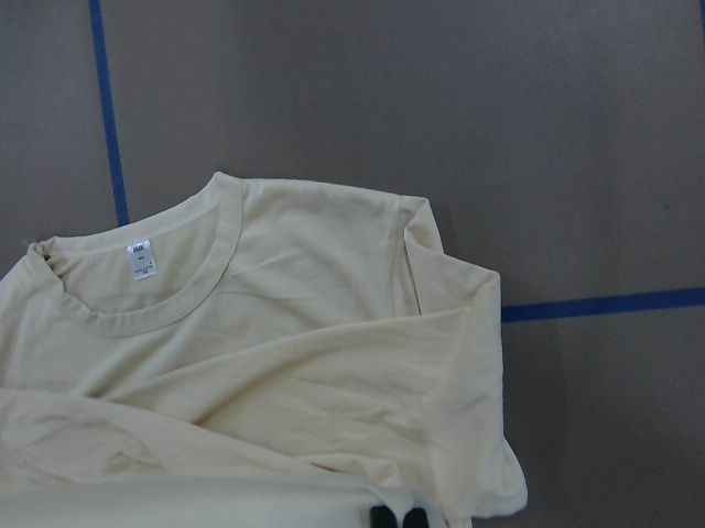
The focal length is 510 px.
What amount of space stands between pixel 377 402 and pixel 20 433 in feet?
1.001

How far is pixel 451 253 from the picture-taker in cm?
31.8

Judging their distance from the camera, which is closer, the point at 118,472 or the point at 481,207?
the point at 481,207

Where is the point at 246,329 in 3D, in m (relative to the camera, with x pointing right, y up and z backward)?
(-0.075, -0.047, -0.354)

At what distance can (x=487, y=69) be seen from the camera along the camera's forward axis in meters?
0.310

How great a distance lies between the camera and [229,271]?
355mm

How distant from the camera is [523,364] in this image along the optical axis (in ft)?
1.022

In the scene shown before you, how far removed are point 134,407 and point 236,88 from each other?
0.816ft

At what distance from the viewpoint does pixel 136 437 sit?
1.271ft

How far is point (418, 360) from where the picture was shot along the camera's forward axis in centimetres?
32.4

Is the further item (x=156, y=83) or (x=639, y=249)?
(x=156, y=83)

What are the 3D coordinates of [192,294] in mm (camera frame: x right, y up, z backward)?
(-116, -23, -365)

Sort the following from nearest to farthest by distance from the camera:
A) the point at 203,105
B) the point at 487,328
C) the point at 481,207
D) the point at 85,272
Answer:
1. the point at 487,328
2. the point at 481,207
3. the point at 203,105
4. the point at 85,272

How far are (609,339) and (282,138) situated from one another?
0.243 meters

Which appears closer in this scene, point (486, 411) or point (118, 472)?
point (486, 411)

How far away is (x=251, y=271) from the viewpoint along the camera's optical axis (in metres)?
0.350

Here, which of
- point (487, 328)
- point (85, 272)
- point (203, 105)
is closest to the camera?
point (487, 328)

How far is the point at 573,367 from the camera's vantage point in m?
0.304

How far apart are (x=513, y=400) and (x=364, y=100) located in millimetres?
213

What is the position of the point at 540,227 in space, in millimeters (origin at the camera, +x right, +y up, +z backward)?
(111, 21, -305)

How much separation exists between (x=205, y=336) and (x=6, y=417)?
20.5cm

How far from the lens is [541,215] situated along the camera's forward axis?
304mm

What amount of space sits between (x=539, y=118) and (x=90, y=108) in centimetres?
32.5
